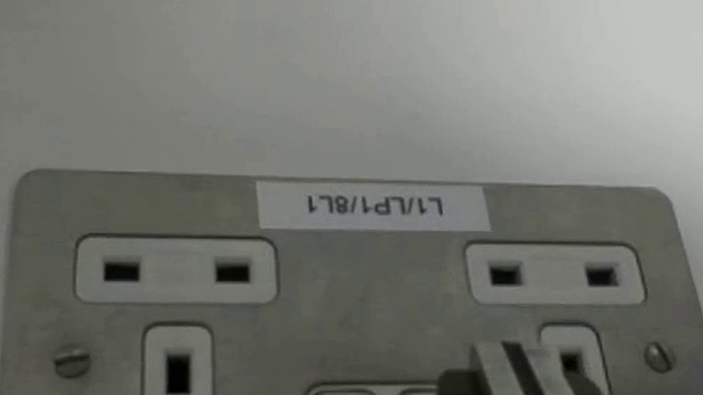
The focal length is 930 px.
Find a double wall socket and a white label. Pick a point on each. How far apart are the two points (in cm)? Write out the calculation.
Double wall socket: at (243, 315), depth: about 18.7 cm
White label: at (339, 207), depth: about 20.2 cm
Gap across the image: about 3.0 cm
Depth gap = 20.2 - 18.7 = 1.5 cm
Total distance = sqrt(gap across the image^2 + depth gap^2) = sqrt(3.0^2 + 1.5^2) = 3.4 cm
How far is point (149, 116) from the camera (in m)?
0.205
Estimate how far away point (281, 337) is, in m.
0.186
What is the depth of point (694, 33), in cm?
24.4
